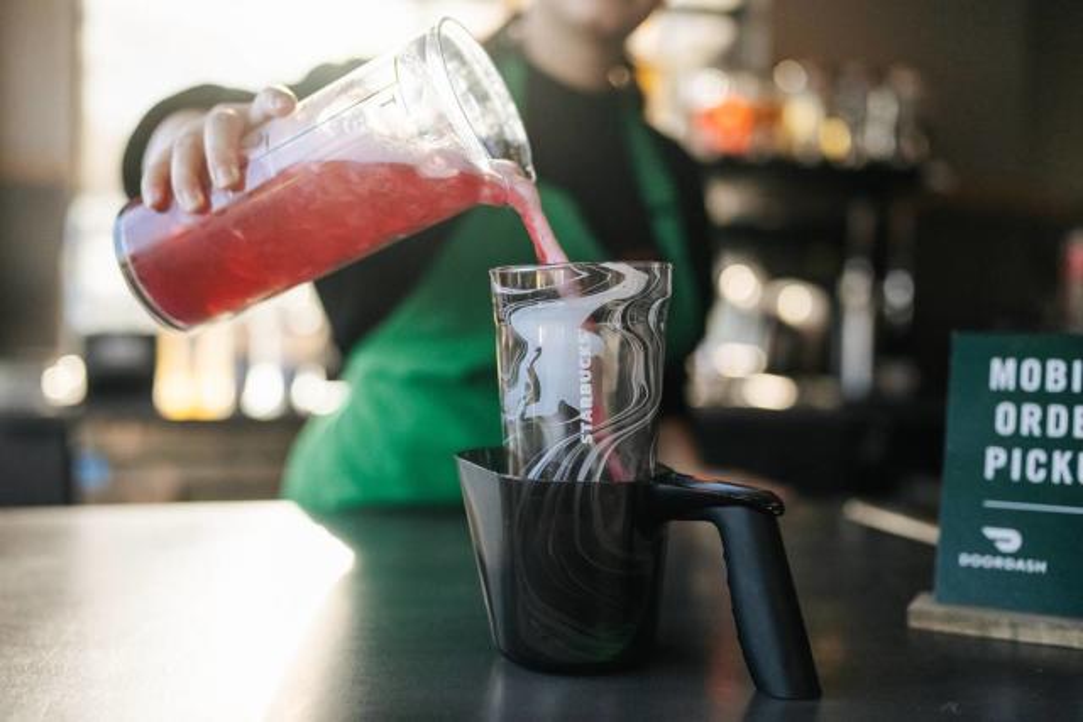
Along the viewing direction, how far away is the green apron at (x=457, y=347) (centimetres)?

I'd say 142.8 cm.

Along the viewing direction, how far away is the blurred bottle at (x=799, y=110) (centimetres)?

I'd say 309.1 cm.

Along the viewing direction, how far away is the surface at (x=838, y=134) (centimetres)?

I'd say 312.3 cm.

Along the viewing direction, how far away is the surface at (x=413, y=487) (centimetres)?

I'd say 142.7 cm.

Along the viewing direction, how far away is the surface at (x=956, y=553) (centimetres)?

I'd say 96.0 cm.

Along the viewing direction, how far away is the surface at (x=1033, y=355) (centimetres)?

I'd say 95.2 cm.

